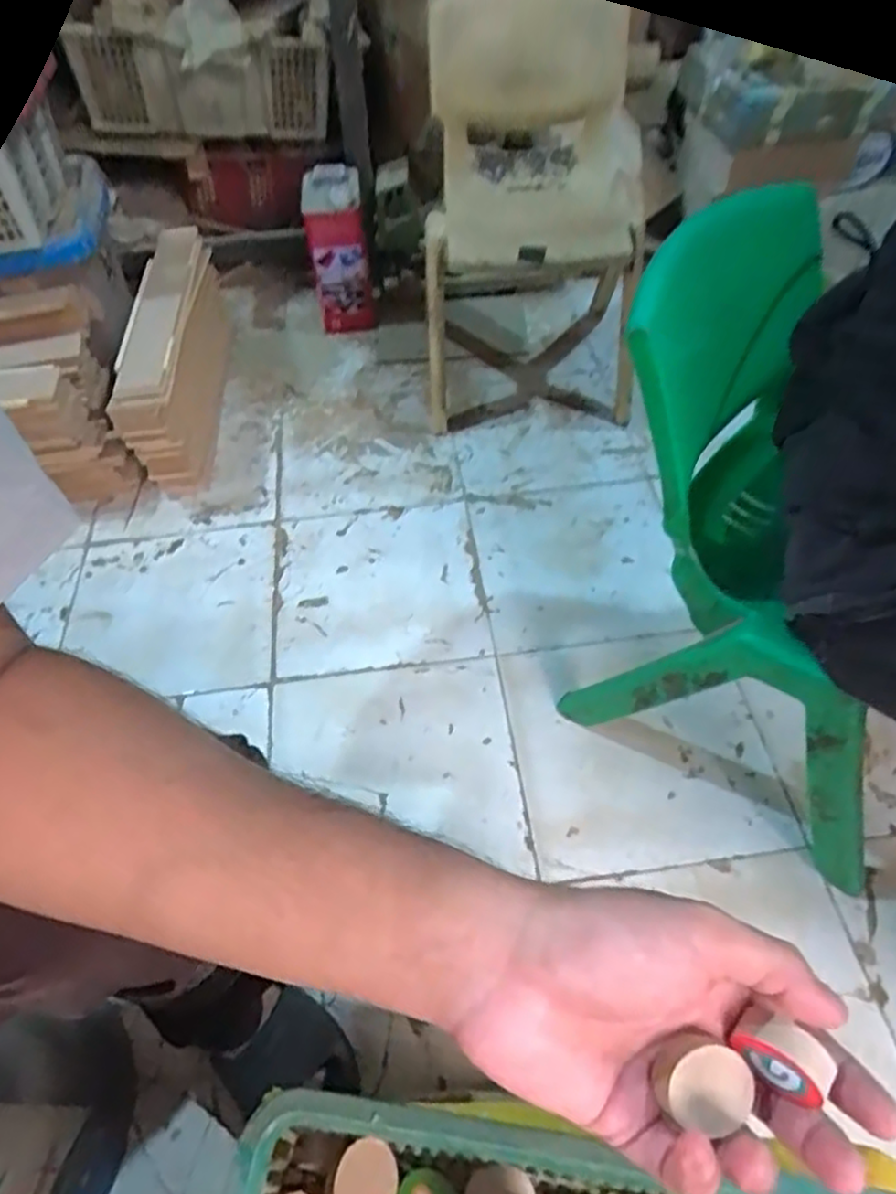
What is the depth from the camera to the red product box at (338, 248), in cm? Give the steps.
Opposite edges: (326, 164), (347, 333)
Actual span across the line of sight ≈ 33.5 cm
Apparent span = √((347 - 326)² + (333 - 164)²) = 170 px
Focal length ≈ 700 px
Distance = focal length · actual span / apparent span = 700 · 33.5 / 170 = 137.9 cm
